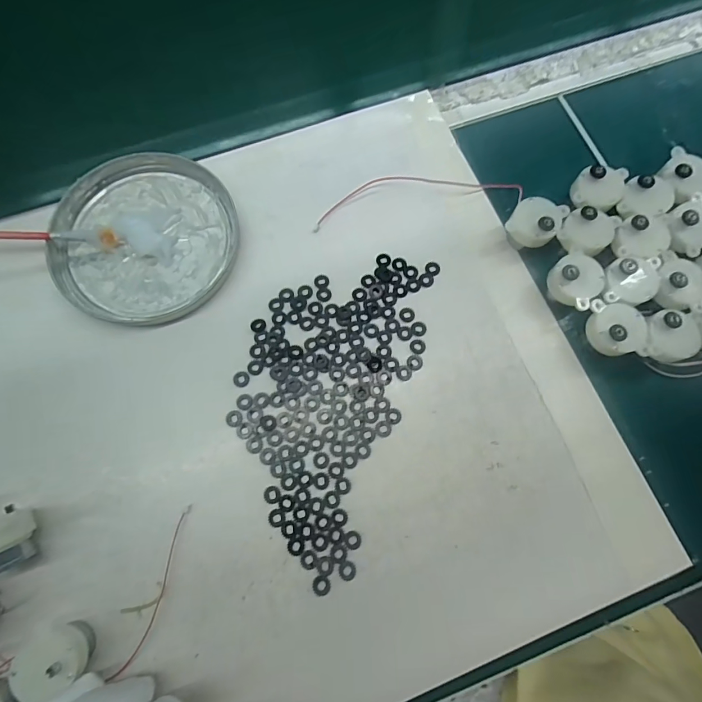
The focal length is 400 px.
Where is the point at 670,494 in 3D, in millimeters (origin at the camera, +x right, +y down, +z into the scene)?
(199, 89, 252)

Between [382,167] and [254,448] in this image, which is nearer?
[254,448]

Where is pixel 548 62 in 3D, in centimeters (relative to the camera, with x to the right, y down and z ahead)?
(16.6, -24.3, 34.1)

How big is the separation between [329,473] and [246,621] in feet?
0.30

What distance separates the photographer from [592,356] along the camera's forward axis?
273 millimetres

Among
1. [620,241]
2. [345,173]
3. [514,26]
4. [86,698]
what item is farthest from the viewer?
[514,26]

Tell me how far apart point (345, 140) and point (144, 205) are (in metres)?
0.16

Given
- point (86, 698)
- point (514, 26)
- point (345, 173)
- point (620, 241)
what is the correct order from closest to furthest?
point (86, 698), point (620, 241), point (345, 173), point (514, 26)

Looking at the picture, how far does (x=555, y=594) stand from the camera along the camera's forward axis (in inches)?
9.16

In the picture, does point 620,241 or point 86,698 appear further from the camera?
point 620,241

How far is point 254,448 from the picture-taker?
25.6 cm

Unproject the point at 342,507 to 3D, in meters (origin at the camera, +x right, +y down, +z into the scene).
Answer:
(-0.005, 0.096, 0.249)

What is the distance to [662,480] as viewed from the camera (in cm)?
25.5

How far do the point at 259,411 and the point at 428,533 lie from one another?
0.13m

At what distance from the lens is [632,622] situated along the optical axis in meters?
0.34

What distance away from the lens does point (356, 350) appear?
0.28 meters

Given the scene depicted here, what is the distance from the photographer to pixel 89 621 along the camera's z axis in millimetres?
230

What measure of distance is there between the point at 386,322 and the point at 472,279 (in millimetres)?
70

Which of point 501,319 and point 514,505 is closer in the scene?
point 514,505

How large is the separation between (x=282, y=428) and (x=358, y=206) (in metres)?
0.17

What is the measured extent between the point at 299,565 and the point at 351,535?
0.04 m

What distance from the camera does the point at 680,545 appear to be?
0.798ft

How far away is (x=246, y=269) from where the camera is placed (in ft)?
0.95
